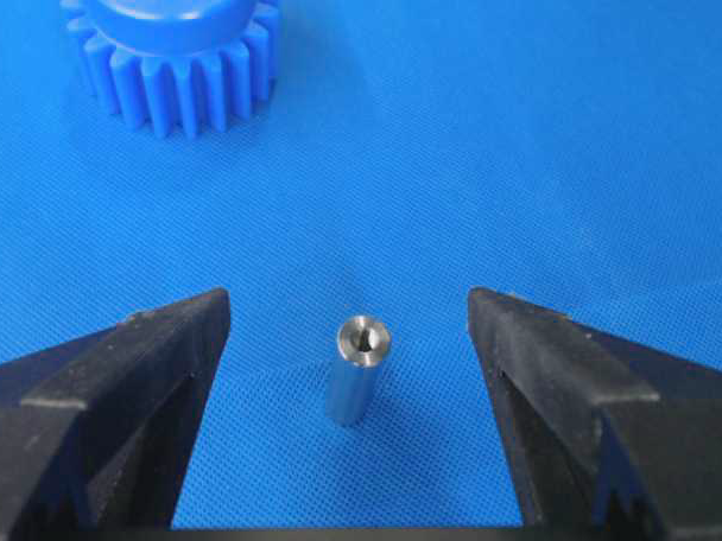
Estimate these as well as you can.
upright shaft pixel:
(358, 368)
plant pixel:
No plant in this image
